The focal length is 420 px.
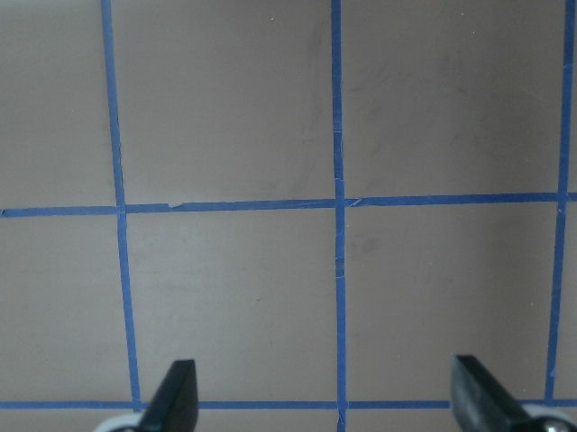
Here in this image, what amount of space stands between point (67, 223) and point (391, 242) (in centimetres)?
36.4

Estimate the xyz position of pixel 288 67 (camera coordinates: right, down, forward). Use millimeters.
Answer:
(-2, -155, 438)

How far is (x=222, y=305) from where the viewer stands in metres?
0.48

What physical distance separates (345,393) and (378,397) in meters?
0.04

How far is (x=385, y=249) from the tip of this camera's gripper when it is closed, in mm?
314

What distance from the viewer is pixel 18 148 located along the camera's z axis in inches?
18.33

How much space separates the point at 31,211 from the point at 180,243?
0.17m

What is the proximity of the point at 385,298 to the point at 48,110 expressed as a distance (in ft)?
1.40

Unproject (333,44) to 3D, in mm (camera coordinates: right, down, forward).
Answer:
(44, -177, 432)

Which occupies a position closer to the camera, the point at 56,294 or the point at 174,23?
the point at 174,23

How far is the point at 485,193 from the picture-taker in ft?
1.46

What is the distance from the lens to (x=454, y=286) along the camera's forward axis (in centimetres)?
46.2

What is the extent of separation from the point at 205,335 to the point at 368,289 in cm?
19.4

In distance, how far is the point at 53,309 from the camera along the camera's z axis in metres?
0.49

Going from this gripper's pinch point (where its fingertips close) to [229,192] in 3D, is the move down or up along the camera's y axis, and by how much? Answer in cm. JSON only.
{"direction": "up", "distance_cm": 8.4}

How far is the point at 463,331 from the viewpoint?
46.8 centimetres

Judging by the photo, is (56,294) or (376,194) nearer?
(376,194)

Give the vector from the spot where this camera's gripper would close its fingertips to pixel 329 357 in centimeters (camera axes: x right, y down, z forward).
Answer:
(3.3, 10.5, 32.0)

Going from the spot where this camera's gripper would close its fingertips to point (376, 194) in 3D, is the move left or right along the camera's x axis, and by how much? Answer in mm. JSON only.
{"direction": "right", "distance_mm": 81}

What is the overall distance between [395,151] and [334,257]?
13.2 cm

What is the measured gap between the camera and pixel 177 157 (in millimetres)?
457

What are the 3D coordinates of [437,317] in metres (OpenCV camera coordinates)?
(0.164, 0.113, 0.467)

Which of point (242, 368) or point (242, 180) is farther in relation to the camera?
point (242, 368)

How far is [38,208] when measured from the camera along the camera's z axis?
0.47m

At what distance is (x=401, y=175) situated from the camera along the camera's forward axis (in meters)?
0.45
